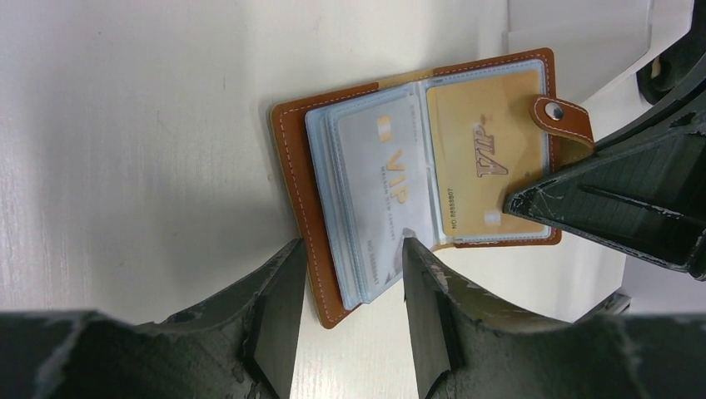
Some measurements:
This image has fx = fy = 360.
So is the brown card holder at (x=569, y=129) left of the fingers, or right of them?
Right
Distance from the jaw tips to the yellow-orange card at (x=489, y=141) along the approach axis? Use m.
0.059 meters
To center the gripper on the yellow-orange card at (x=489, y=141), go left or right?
Right
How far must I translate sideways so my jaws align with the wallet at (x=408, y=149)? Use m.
0.027 meters to the right
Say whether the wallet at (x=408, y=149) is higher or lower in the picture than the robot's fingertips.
Higher
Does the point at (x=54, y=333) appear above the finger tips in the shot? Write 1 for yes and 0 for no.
0
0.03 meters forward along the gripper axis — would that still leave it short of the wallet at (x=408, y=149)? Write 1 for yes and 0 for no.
1
